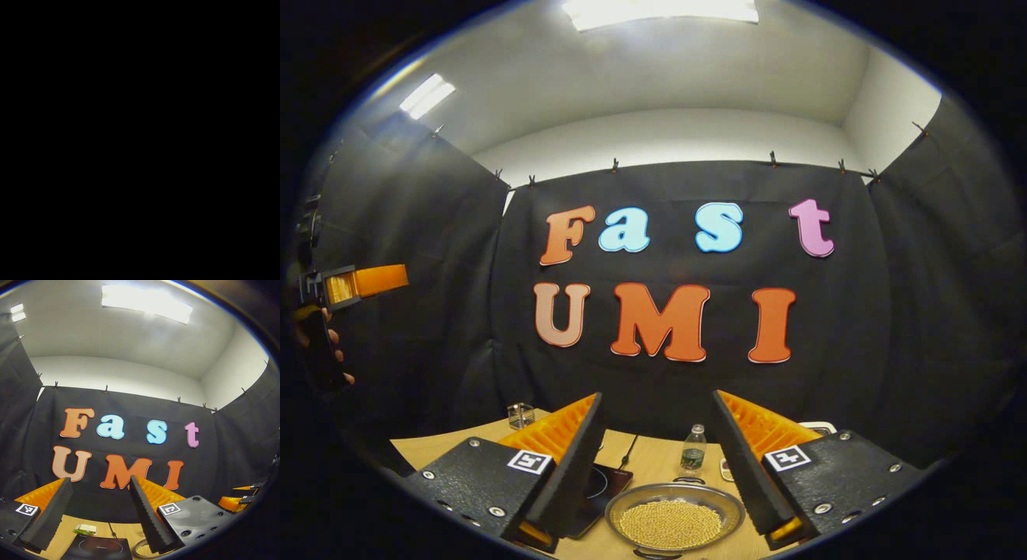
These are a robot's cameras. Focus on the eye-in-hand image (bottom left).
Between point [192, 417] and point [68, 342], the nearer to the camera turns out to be point [192, 417].
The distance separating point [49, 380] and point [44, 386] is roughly 118 centimetres.
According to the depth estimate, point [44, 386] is 109 centimetres from the camera.
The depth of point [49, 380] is 191 centimetres.
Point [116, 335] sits 191 centimetres from the camera.
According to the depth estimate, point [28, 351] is 178 centimetres from the camera.
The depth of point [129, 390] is 222 centimetres.
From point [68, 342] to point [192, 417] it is 291 centimetres.
